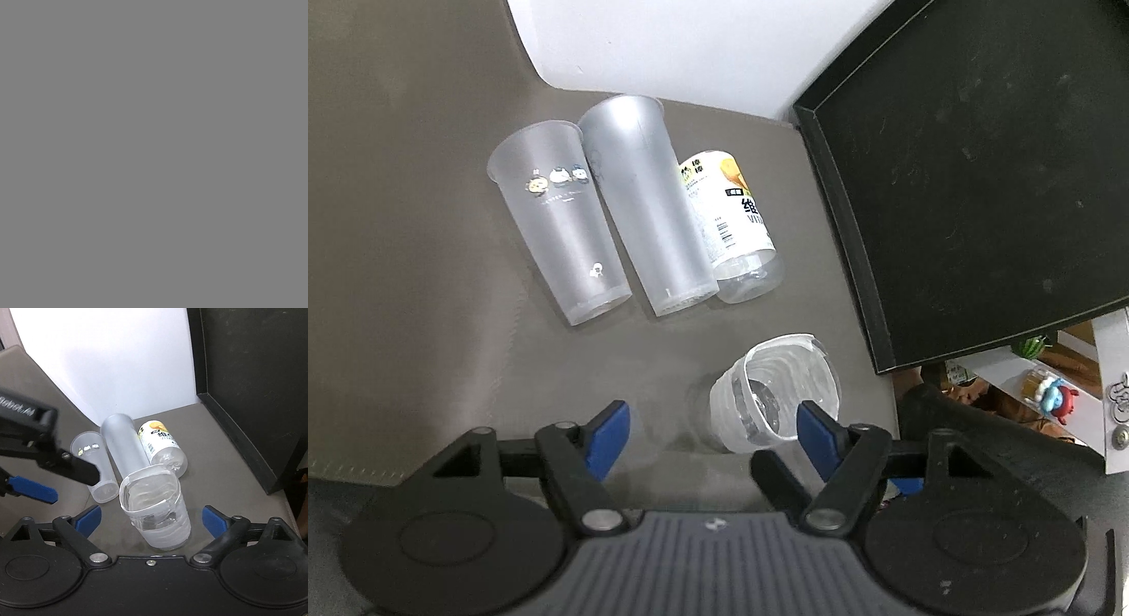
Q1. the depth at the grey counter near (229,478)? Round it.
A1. Approximately 0.28 metres.

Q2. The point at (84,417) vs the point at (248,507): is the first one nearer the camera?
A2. No.

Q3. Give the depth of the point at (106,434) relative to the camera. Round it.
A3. Approximately 0.38 metres.

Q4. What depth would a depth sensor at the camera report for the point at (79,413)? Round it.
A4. Approximately 0.47 metres.

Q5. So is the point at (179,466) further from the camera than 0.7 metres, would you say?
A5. No.

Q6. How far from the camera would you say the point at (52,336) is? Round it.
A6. Approximately 0.33 metres.

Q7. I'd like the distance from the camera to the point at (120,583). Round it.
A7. Approximately 0.04 metres.

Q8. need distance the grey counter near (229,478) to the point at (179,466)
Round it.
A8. Approximately 0.09 metres.

